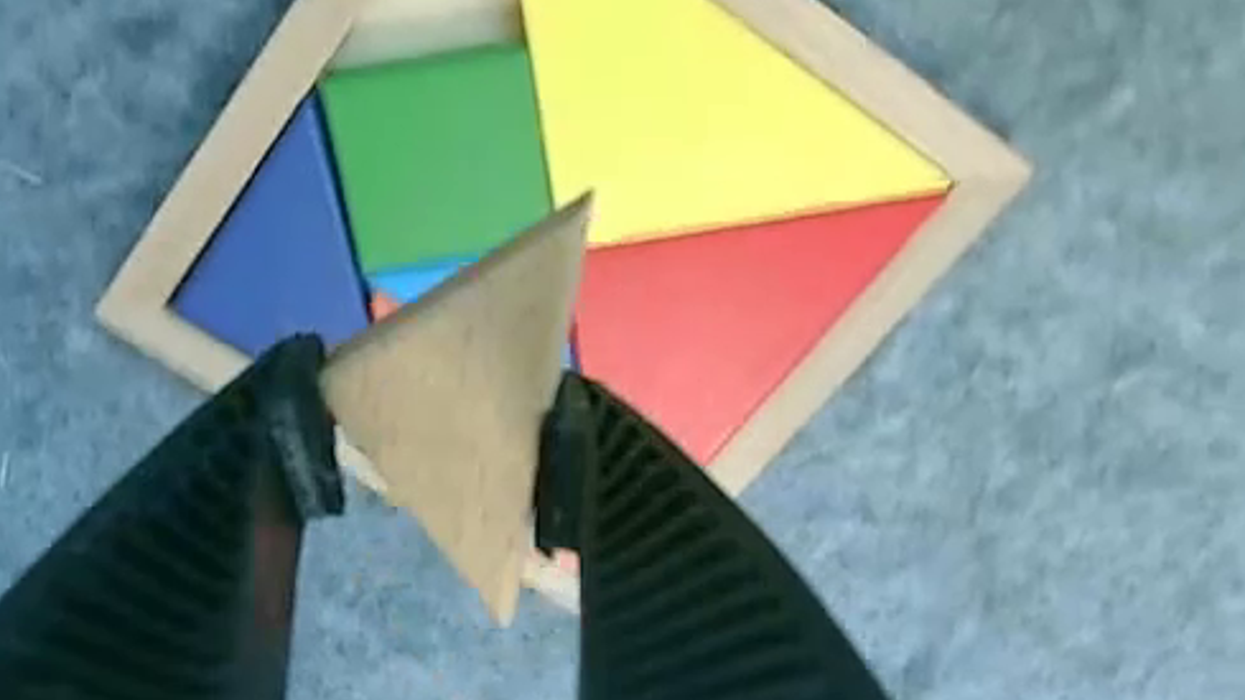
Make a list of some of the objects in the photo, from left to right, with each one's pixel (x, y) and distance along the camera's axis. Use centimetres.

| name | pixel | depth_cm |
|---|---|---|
| blue puzzle piece | [281, 260] | 20.4 |
| blue puzzle piece | [406, 286] | 20.4 |
| green square block | [439, 156] | 19.7 |
| red triangle | [693, 332] | 20.7 |

